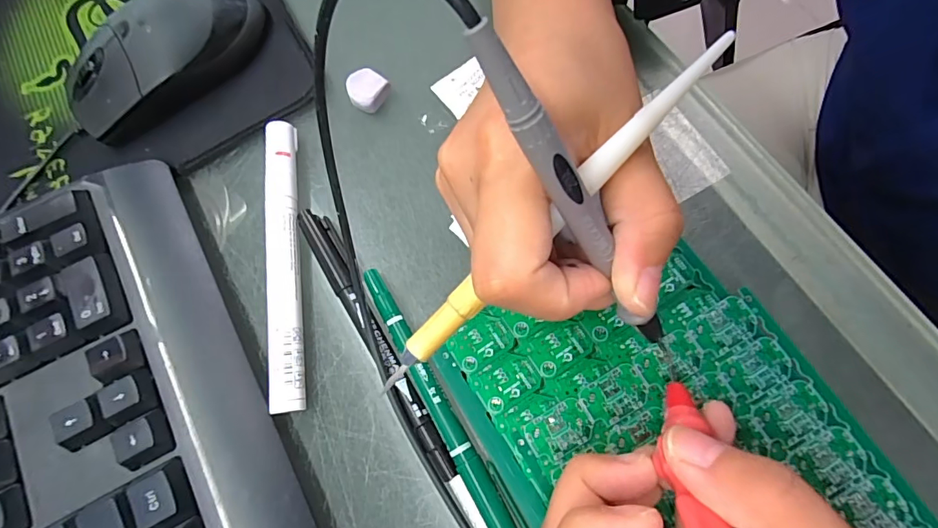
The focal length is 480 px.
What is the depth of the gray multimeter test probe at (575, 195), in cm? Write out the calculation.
Edges: (481, 16), (672, 382)
True span across the line of sight ≈ 12.5 cm
Span in pixels = √((672 - 481)² + (382 - 16)²) = 413 px
Depth = focal length × true span / span in pixels = 480 × 12.5 / 413 = 14.5 cm
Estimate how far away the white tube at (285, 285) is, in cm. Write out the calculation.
Edges: (281, 120), (286, 412)
True span across the line of sight ≈ 14.1 cm
Span in pixels = √((286 - 281)² + (412 - 120)²) = 292 px
Depth = focal length × true span / span in pixels = 480 × 14.1 / 292 = 23.2 cm
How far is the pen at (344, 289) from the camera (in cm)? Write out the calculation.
Edges: (308, 210), (452, 477)
True span across the line of sight ≈ 13.9 cm
Span in pixels = √((452 - 308)² + (477 - 210)²) = 303 px
Depth = focal length × true span / span in pixels = 480 × 13.9 / 303 = 22.0 cm
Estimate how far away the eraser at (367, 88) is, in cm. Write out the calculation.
Edges: (347, 77), (384, 101)
True span across the line of sight ≈ 2.3 cm
Span in pixels = √((384 - 347)² + (101 - 77)²) = 44 px
Depth = focal length × true span / span in pixels = 480 × 2.3 / 44 = 25.1 cm
